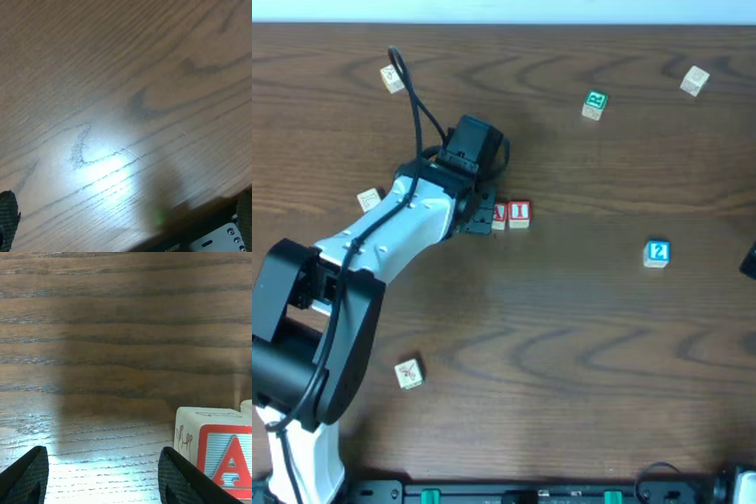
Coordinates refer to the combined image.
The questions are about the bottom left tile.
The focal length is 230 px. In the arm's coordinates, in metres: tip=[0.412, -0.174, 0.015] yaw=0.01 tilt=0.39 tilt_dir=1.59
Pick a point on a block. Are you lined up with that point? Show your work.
Block: pixel (229, 455)
Spot straight below the gripper: (99, 439)
Gap right in the picture ≈ 0.050 m
Gap up in the picture ≈ 0.004 m
Picture right, in the arm's axes = (cos(yaw), sin(yaw)) = (cos(0.01), sin(0.01)) = (1.000, 0.010)
Picture up, in the arm's axes = (-sin(yaw), cos(yaw)) = (-0.010, 1.000)
Move = gap right × picture right + gap up × picture up = 0.050 × (1.000, 0.010) + 0.004 × (-0.010, 1.000) = (0.050, 0.005) m
Goal = tip + move = (0.412, -0.174) + (0.050, 0.005) = (0.462, -0.169) m
Distance to move = √(0.050² + 0.005²) = 0.050 m
Lined up (within 0.02 m)? 0.050 ≥ 0.02, so no
